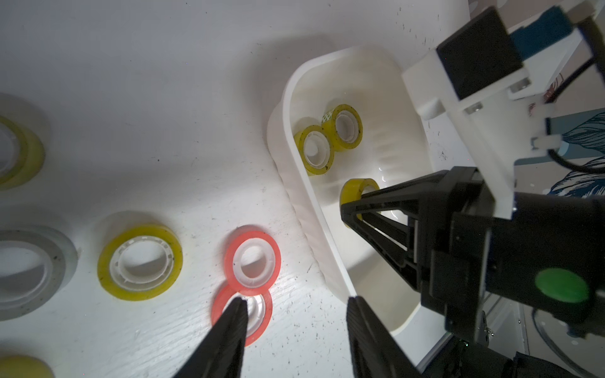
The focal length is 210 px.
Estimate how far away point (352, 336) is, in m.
0.090
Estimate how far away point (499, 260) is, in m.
0.108
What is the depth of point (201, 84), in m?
0.184
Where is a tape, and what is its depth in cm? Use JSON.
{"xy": [139, 265], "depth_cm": 15.8}
